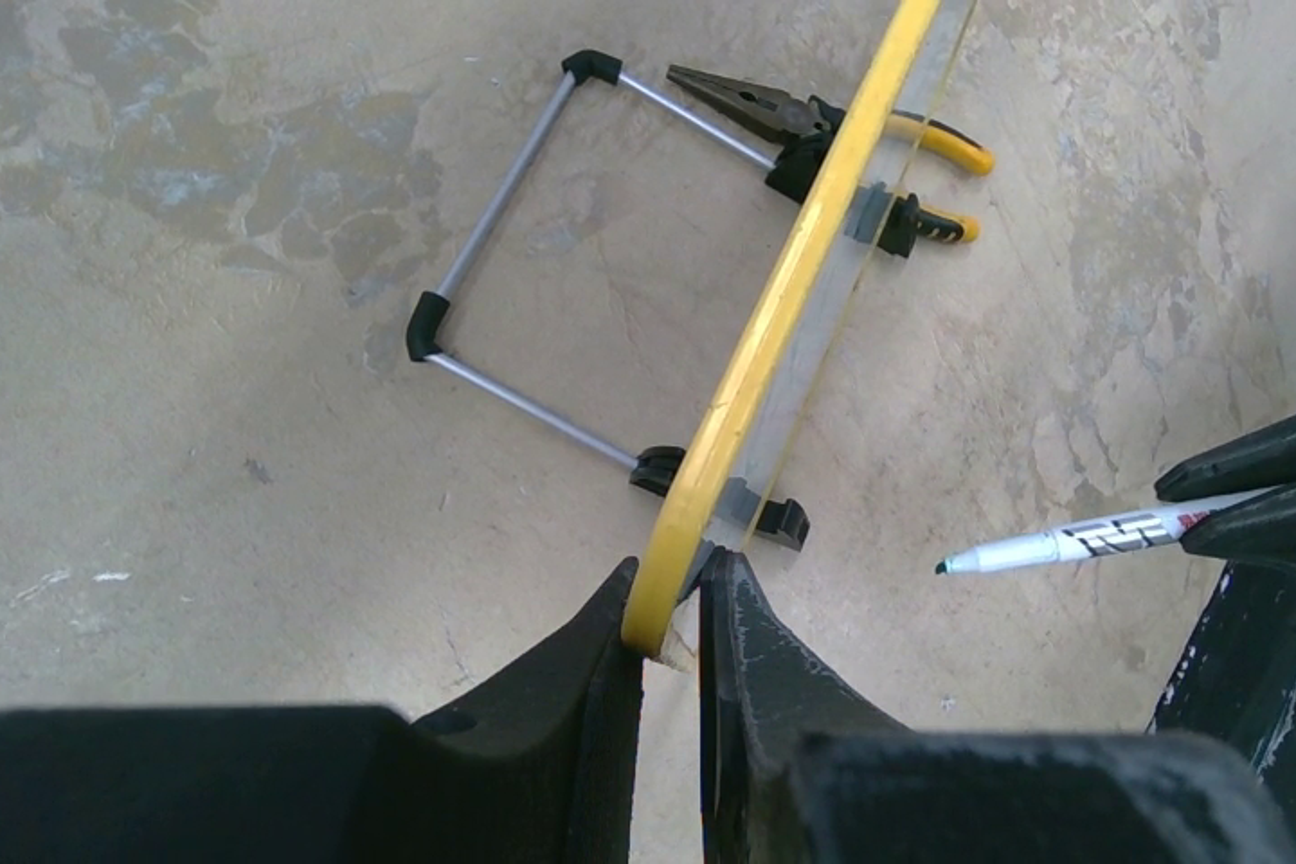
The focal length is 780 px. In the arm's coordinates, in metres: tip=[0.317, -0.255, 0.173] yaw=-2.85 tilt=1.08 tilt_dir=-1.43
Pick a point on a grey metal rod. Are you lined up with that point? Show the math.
Grey metal rod: pixel (569, 81)
Spot straight below the gripper: (592, 586)
Offset right in the picture ≈ -0.019 m
Offset up in the picture ≈ 0.211 m
Picture right, in the arm's axes = (cos(yaw), sin(yaw)) = (cos(-2.85), sin(-2.85)) = (-0.958, -0.287)
Picture up, in the arm's axes = (-sin(yaw), cos(yaw)) = (0.287, -0.958)
Move = offset right × picture right + offset up × picture up = -0.019 × (-0.958, -0.287) + 0.211 × (0.287, -0.958) = (0.079, -0.197) m
New position = tip + move = (0.317, -0.255) + (0.079, -0.197) = (0.396, -0.452) m
Distance to move = √(0.079² + (-0.197)²) = 0.212 m
Lined up (within 0.02 m)? 0.212 ≥ 0.02, so no
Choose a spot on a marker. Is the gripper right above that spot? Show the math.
Marker: pixel (1142, 530)
Spot straight below the gripper: (592, 586)
Offset right in the picture ≈ 0.125 m
Offset up in the picture ≈ 0.012 m
Picture right, in the arm's axes = (cos(yaw), sin(yaw)) = (cos(-2.85), sin(-2.85)) = (-0.958, -0.287)
Picture up, in the arm's axes = (-sin(yaw), cos(yaw)) = (0.287, -0.958)
Move = offset right × picture right + offset up × picture up = 0.125 × (-0.958, -0.287) + 0.012 × (0.287, -0.958) = (-0.116, -0.047) m
New position = tip + move = (0.317, -0.255) + (-0.116, -0.047) = (0.201, -0.302) m
Distance to move = √((-0.116)² + (-0.047)²) = 0.125 m
Lined up (within 0.02 m)? 0.125 ≥ 0.02, so no
